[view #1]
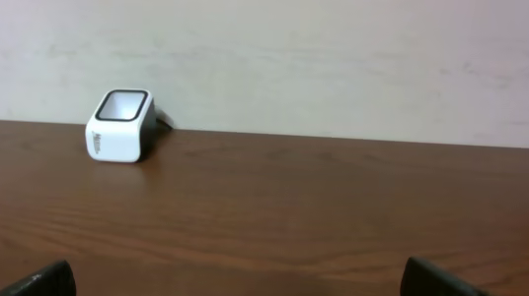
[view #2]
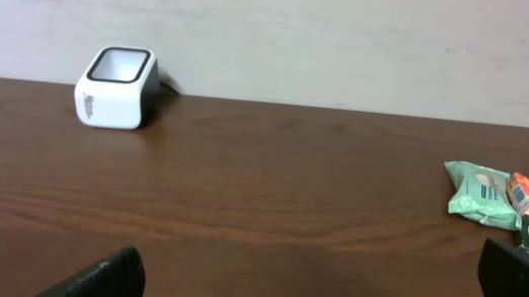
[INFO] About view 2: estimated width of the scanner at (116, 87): 0.118 m
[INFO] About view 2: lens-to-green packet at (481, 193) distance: 0.377 m
